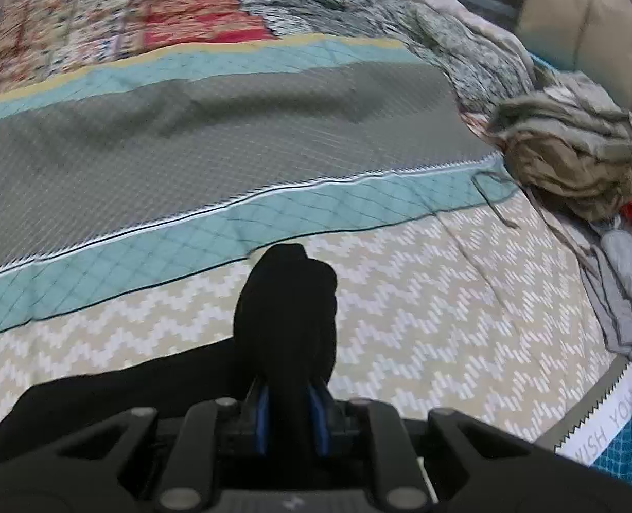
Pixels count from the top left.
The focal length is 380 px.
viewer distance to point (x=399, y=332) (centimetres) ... 32.2
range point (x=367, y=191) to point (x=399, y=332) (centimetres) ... 19.5
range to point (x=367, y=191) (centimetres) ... 45.5
